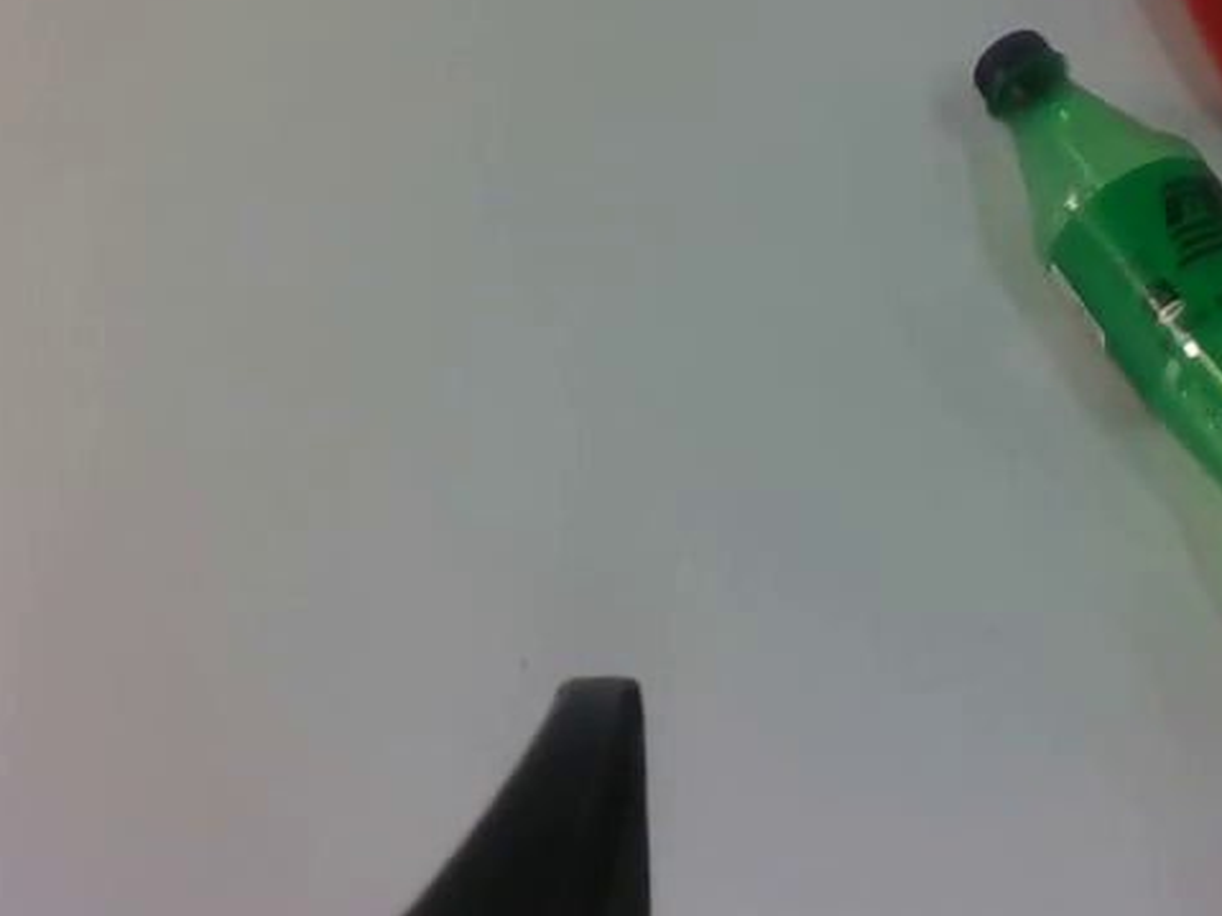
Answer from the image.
### Suppose the robot wants the black cap located at 1019,70 to leave its view as fast as possible. Should it rotate the camera right or left?
left

### Which half of the picture would contain the black cap located at 1019,70, left or right, after a flip that keeps the top and bottom edges where they are?
left

